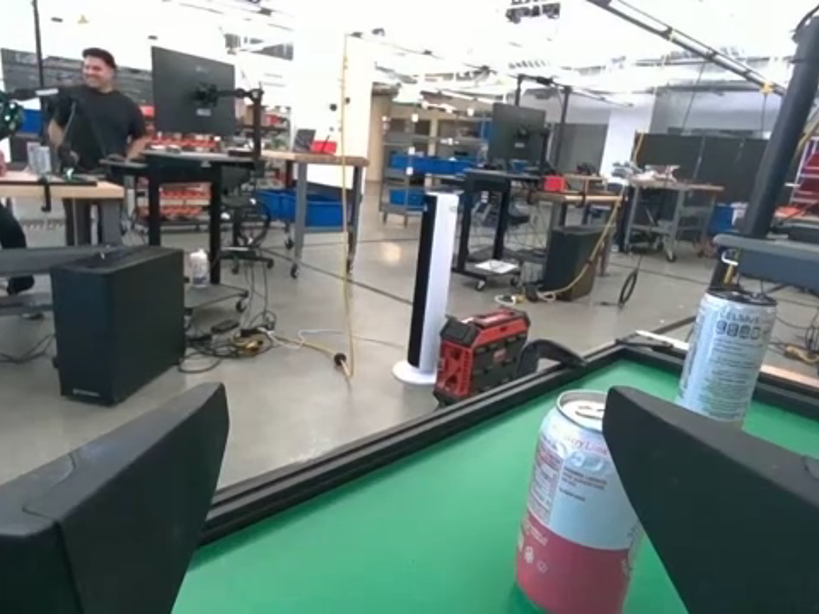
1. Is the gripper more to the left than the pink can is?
yes
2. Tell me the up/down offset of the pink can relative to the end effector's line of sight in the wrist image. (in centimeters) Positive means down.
+13.0
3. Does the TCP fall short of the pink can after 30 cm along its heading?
no
